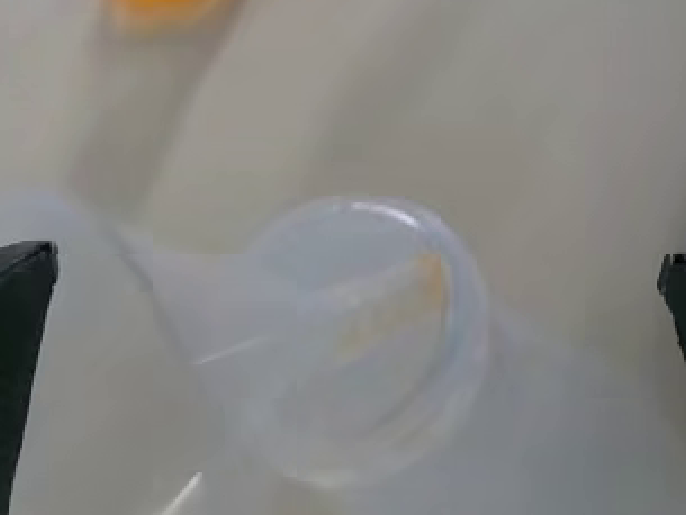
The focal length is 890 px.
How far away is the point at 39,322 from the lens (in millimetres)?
95

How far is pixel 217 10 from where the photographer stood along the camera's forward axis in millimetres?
434

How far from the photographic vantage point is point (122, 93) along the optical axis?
1.428 ft

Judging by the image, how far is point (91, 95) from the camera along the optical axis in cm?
44.6

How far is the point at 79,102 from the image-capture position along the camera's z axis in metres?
0.447

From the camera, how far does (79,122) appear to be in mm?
439

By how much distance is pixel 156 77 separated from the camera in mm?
429
